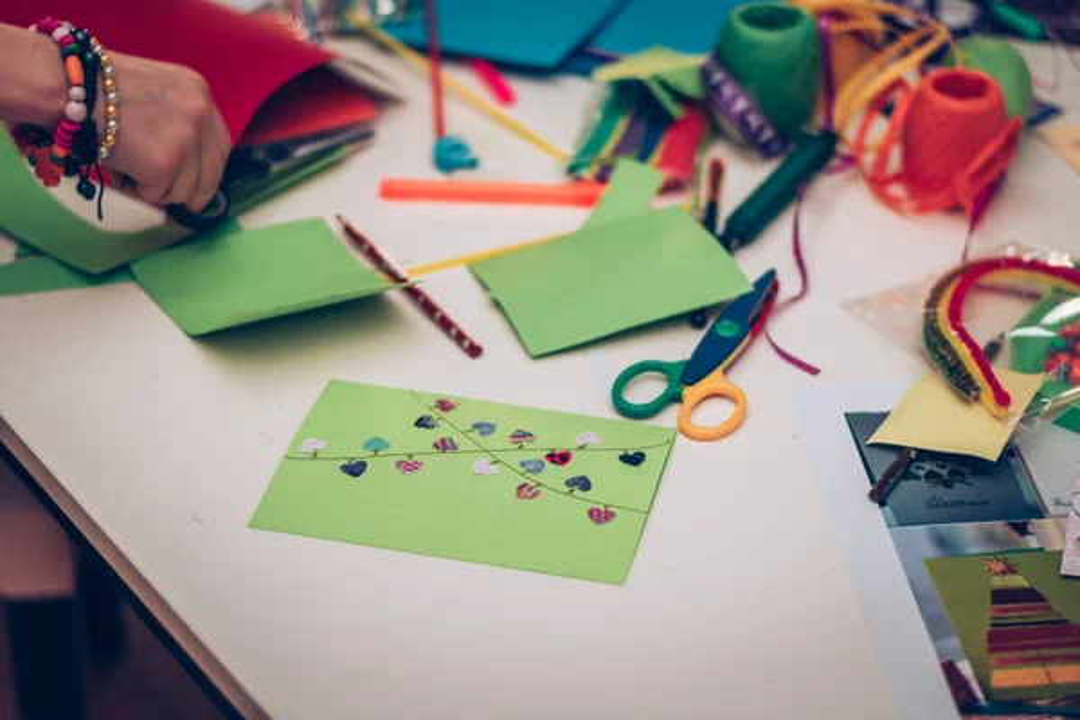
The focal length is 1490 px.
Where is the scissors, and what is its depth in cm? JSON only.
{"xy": [261, 170], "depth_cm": 90.1}
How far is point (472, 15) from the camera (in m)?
1.065
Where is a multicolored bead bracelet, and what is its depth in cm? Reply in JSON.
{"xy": [76, 114], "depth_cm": 78.6}
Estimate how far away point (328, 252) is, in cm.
85.5
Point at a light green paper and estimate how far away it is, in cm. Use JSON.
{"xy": [463, 492], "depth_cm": 72.7}
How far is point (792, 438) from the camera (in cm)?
75.4
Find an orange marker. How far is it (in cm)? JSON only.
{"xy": [492, 191], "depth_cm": 91.4}
